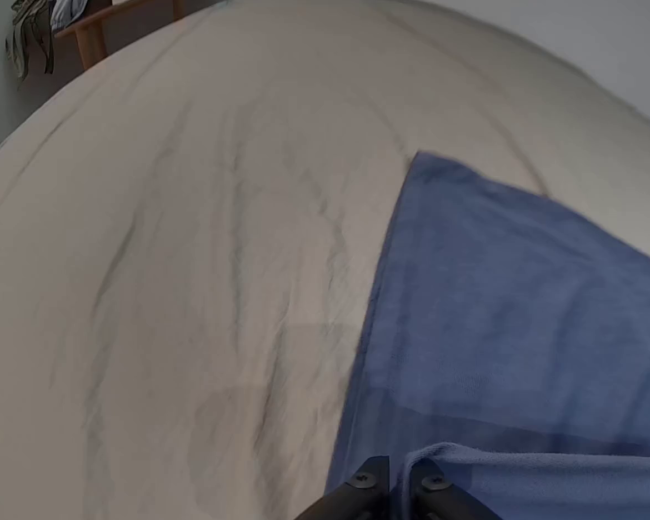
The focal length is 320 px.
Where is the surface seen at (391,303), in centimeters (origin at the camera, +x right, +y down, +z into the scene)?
(4.3, 2.8, 20.0)

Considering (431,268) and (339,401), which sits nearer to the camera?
(339,401)

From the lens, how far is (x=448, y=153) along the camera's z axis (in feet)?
0.99

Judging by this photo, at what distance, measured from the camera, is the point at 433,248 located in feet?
0.74

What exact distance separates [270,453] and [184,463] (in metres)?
0.05

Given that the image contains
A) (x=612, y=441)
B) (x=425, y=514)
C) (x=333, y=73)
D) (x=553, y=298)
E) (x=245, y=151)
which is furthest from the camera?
(x=333, y=73)

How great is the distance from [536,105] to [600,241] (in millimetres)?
310

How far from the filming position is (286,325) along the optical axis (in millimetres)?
194

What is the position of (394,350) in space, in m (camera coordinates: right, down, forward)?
(0.041, 0.054, 0.181)

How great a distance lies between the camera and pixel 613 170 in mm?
341

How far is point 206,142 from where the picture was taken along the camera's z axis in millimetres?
306

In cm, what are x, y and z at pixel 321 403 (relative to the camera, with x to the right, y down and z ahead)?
(-0.4, 7.9, 16.6)

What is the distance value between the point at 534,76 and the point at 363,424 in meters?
0.76

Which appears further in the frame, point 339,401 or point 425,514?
point 339,401

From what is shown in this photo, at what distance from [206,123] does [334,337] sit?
0.28 m

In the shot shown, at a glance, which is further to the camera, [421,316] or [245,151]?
[245,151]

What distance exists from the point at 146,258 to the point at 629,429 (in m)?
0.40

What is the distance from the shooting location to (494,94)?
41.4 centimetres

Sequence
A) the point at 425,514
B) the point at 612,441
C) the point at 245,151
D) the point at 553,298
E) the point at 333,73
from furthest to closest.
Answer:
the point at 333,73
the point at 245,151
the point at 553,298
the point at 612,441
the point at 425,514

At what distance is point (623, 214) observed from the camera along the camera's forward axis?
0.914 ft

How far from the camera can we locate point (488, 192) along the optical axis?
26.8 centimetres

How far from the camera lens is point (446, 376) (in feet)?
0.56

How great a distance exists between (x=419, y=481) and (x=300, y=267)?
0.530 feet
